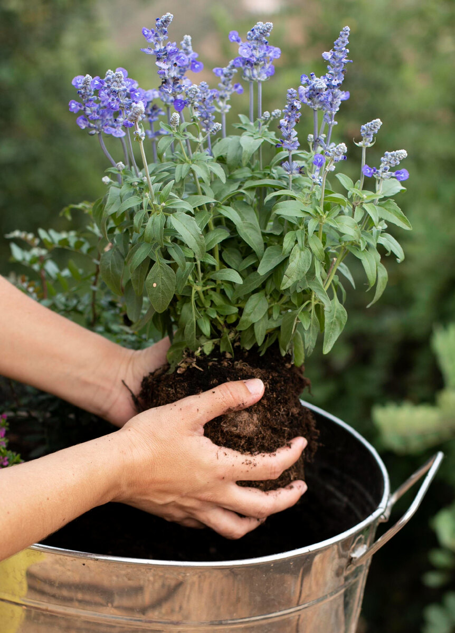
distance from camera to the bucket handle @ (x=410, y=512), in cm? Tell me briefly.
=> 71.4 cm from the camera.
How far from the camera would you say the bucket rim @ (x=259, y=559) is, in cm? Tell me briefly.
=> That's 64.6 cm.
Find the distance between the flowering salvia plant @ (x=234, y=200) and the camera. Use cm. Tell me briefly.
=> Roughly 72.6 cm.
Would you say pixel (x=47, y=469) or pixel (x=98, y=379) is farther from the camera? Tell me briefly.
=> Pixel (x=98, y=379), by depth.
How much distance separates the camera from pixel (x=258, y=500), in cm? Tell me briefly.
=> It's roughly 75.1 cm from the lens.
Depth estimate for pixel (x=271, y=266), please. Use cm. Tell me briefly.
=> Approximately 68.9 cm.
